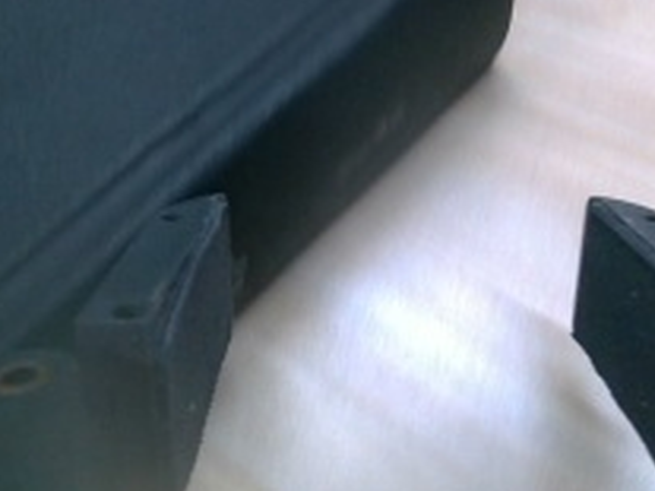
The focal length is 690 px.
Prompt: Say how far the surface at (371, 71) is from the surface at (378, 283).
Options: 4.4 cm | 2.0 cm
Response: 4.4 cm

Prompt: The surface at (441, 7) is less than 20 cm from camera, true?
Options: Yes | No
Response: Yes

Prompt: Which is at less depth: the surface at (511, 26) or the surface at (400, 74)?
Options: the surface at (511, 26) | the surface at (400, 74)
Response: the surface at (400, 74)

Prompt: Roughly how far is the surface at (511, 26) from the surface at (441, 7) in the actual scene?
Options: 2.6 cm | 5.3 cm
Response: 5.3 cm

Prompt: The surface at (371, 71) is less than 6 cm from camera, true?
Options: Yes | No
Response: No

